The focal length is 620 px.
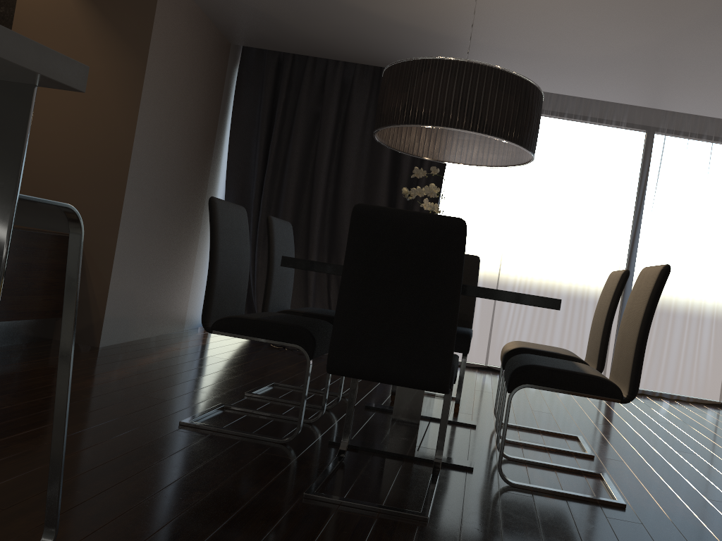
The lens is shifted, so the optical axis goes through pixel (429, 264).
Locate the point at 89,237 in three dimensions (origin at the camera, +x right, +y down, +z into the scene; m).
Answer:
(-2.19, -0.18, 3.99)

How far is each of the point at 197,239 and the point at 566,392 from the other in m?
3.87

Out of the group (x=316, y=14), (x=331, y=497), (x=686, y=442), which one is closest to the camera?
(x=331, y=497)

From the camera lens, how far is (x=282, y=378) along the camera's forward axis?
12.7ft

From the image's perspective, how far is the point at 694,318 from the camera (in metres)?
5.76

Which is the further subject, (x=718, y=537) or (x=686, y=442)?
(x=686, y=442)

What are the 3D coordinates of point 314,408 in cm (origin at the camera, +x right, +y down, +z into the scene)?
(-60, 75, 322)

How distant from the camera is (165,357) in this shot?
3973 millimetres

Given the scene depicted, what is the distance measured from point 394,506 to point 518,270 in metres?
3.84

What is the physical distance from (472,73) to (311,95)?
3.24m

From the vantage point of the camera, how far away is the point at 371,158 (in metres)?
5.61

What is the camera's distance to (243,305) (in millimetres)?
2937

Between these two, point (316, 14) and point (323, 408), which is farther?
point (316, 14)

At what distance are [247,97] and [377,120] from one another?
3.18m

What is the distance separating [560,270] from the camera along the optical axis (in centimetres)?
578

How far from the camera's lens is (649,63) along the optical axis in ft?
14.3

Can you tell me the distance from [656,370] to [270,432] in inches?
163

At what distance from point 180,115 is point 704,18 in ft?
11.8

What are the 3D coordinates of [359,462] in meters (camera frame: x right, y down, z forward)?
(-0.27, 0.78, 2.45)

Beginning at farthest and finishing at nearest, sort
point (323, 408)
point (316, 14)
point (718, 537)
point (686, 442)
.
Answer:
point (316, 14), point (686, 442), point (323, 408), point (718, 537)

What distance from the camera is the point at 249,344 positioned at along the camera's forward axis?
510 cm

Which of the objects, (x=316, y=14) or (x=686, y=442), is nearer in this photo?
(x=686, y=442)

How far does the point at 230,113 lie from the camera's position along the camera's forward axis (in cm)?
558
